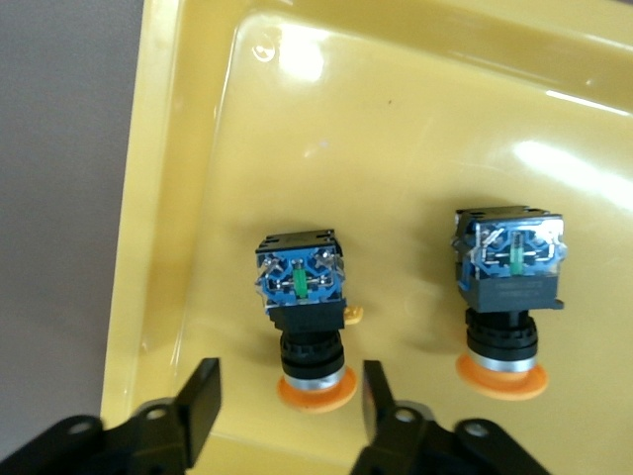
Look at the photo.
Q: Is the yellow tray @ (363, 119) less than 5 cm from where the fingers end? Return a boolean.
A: False
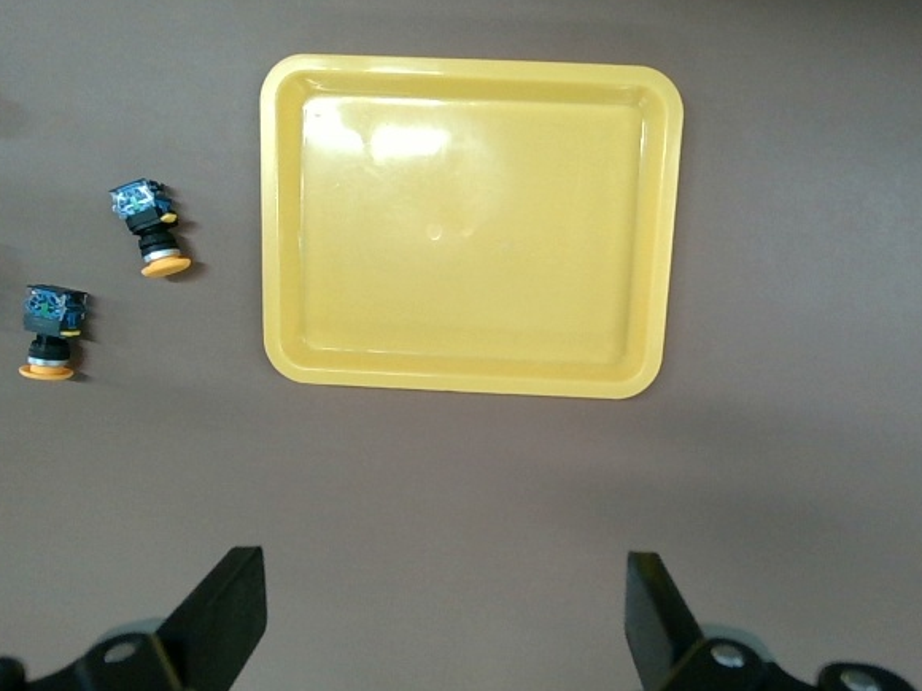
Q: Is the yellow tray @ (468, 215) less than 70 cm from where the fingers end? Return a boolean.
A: True
